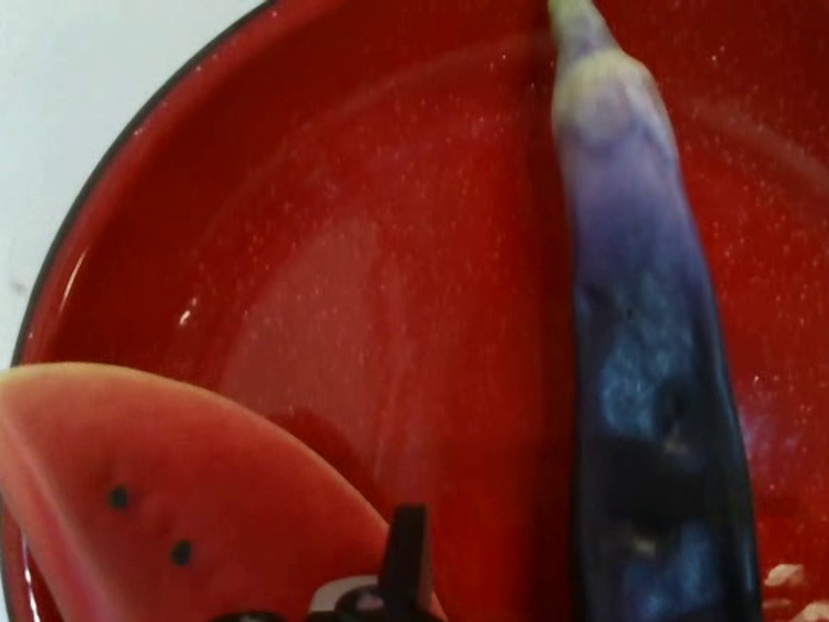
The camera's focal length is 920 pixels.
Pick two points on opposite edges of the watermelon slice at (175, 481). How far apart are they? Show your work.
Real size ≈ 5.3 cm
Edges: (45, 580), (260, 417)
Size in pixels = √((260 − 45)² + (580 − 417)²) = 270 px
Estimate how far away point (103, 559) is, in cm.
15.4
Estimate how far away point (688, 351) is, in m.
0.192
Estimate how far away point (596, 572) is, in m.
0.192
